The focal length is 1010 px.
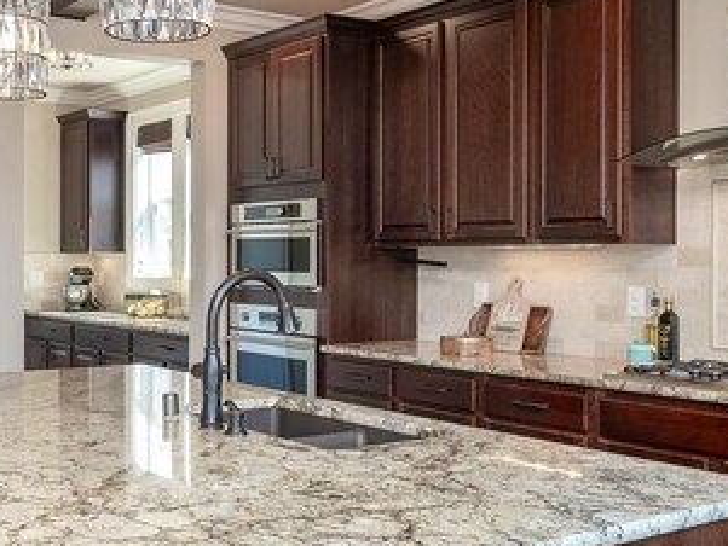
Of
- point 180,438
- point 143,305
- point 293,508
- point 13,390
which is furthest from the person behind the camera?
point 143,305

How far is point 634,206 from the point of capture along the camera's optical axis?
12.6 feet

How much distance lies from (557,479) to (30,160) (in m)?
6.53

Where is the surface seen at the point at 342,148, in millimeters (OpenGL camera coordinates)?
(-109, 575, -4737)

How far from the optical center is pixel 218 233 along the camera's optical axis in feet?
17.5

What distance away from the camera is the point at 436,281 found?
4.99m

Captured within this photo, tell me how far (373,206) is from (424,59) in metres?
0.71

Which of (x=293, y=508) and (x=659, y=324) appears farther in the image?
(x=659, y=324)

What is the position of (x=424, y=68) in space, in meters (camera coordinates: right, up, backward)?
(0.26, 0.91, -4.63)

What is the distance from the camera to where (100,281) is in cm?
760

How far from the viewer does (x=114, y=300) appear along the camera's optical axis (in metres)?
7.44

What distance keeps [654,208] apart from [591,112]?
1.40 ft

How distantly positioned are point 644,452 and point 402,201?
1735 millimetres

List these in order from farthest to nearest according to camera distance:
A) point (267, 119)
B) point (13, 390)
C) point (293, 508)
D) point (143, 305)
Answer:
point (143, 305) → point (267, 119) → point (13, 390) → point (293, 508)

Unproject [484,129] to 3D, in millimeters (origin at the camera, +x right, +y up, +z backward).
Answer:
(490, 596, -4348)

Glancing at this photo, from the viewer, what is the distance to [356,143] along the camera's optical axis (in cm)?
480

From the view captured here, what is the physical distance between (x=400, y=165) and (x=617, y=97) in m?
1.15

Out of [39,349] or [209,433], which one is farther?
[39,349]

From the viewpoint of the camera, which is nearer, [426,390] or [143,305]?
[426,390]

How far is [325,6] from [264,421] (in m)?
3.13

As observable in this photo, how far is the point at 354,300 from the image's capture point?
4.76 metres

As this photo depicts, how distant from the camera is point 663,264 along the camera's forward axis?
406 centimetres

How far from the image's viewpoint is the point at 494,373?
3871 mm
